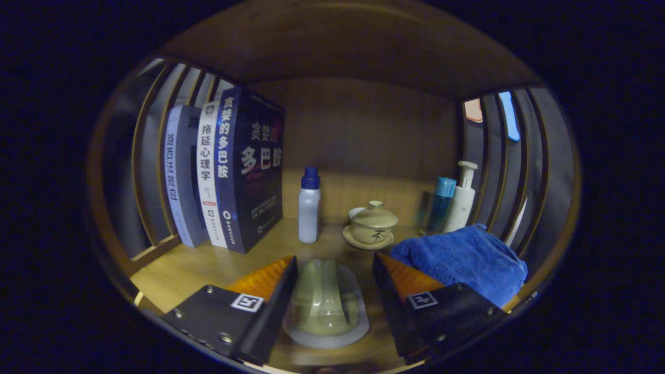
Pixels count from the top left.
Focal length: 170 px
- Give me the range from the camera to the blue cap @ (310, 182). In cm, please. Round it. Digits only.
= 25
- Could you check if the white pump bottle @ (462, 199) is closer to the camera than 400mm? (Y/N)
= Y.
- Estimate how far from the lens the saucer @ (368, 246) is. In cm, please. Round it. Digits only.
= 25
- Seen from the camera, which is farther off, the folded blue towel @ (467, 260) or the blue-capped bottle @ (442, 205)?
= blue-capped bottle
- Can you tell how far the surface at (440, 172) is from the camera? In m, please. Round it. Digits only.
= 0.34
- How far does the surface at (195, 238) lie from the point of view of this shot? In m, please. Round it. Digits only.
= 0.19
